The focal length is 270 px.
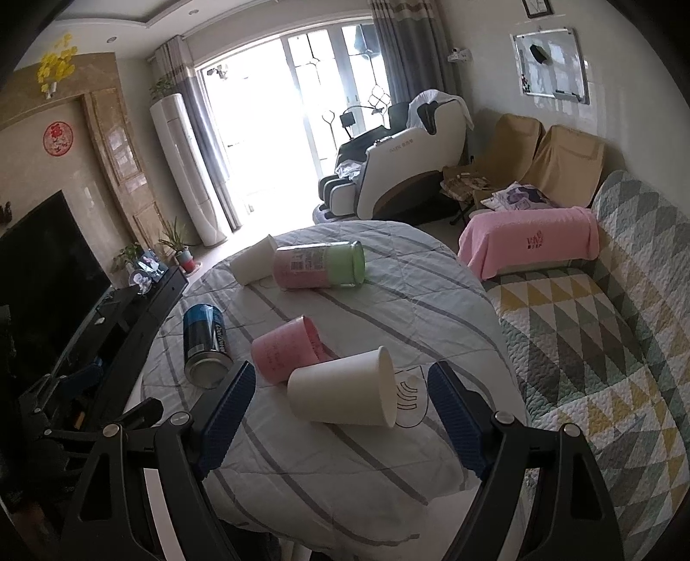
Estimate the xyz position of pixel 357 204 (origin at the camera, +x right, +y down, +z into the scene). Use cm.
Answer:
(11.8, -61.5, 171.9)

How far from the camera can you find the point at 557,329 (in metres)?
0.588

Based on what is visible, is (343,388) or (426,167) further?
(426,167)

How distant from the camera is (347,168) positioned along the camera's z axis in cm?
196.6

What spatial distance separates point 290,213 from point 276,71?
175.2cm

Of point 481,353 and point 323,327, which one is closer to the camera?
point 481,353

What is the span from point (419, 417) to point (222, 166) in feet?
9.808

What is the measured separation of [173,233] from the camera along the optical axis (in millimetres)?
2096

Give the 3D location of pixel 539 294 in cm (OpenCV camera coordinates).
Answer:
(65.8, -0.4, 69.8)

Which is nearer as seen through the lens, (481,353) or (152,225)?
(481,353)

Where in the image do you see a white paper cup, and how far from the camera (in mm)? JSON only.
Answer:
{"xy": [345, 390], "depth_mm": 199}

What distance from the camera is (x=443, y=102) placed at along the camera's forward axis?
4.670 feet

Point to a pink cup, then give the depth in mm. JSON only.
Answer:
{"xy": [287, 351], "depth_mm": 261}

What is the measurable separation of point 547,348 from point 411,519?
2.132 feet

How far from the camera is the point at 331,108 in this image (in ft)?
7.504

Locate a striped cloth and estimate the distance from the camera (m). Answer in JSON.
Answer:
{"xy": [345, 465], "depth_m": 0.202}

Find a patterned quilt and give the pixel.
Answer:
[594,327]

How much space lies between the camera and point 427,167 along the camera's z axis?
1.662m

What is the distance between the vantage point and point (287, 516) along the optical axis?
17.0cm

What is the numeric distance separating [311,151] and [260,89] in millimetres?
1043

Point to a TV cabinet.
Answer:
(108, 327)

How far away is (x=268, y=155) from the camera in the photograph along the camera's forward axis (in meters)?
2.802
